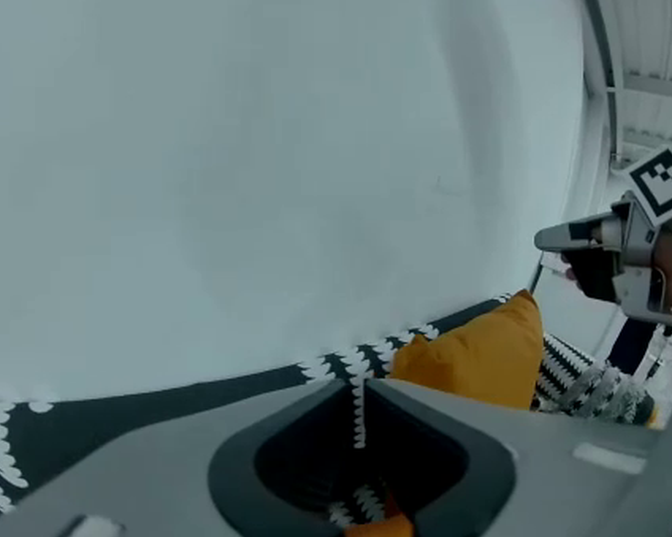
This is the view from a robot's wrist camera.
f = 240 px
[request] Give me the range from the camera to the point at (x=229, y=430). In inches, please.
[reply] Around 2.5 inches.
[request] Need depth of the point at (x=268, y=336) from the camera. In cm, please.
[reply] It's roughly 31.6 centimeters from the lens.
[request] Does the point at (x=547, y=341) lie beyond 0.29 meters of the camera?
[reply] Yes.
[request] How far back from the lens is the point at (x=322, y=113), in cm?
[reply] Somewhere near 25.4 centimeters.
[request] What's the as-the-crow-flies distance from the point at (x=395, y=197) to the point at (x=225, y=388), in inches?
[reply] Just about 13.9 inches.
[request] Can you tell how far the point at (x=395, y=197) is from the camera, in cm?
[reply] It's 34.6 centimeters away.
